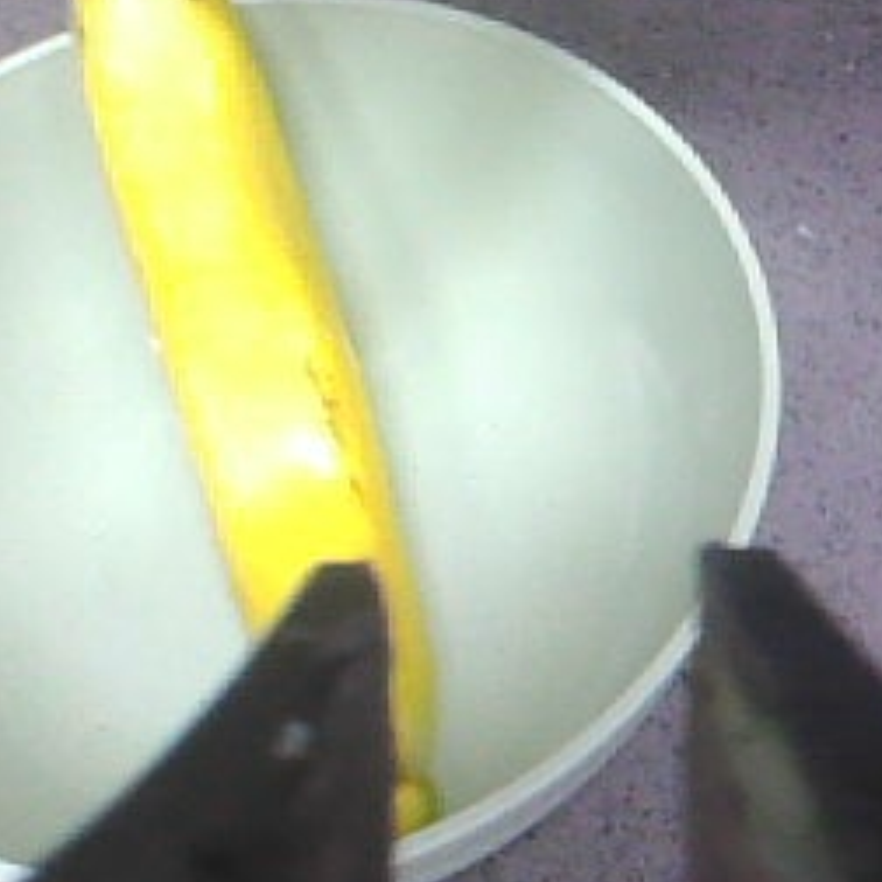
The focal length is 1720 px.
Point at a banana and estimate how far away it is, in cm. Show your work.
Position in the image: (236, 323)
Opposite edges: (174, 399), (351, 343)
Size in the image = sqrt((351 - 174)**2 + (399 - 343)**2) = 186 px
Physical size ~ 3.7 cm
Depth = focal length * physical size / size in the image = 1720 * 3.7 / 186 = 34.2 cm
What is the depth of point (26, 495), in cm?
37.1
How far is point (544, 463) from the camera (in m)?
0.378
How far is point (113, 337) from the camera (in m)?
0.401
